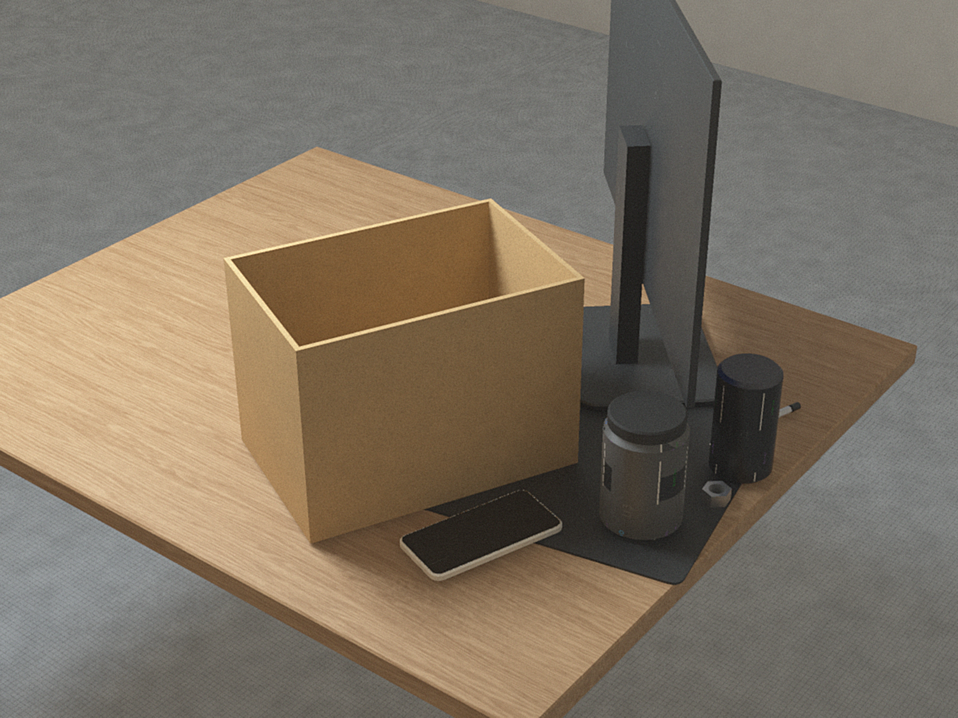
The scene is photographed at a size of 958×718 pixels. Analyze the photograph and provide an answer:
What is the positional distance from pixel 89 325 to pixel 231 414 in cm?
28.0

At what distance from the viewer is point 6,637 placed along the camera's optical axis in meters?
2.476

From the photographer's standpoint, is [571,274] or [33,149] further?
[33,149]

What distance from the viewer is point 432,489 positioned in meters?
1.547

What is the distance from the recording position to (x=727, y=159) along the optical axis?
158.77 inches

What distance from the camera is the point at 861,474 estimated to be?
284.6 centimetres

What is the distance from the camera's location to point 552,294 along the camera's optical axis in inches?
59.00

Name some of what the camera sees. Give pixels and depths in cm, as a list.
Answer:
- can (745,418): 154.3 cm
- phone (480,534): 150.6 cm

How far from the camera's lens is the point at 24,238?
366.0cm

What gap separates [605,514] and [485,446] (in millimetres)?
139

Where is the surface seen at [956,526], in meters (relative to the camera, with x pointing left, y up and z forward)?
(-0.835, -0.294, 2.712)

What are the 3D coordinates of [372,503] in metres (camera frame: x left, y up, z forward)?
(0.105, -0.142, 1.520)

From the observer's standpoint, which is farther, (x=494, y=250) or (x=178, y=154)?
(x=178, y=154)

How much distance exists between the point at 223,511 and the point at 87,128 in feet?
9.476

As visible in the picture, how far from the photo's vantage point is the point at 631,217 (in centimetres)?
167.3

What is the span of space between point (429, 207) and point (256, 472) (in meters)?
0.646

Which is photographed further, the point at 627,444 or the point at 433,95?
the point at 433,95

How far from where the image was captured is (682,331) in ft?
4.957
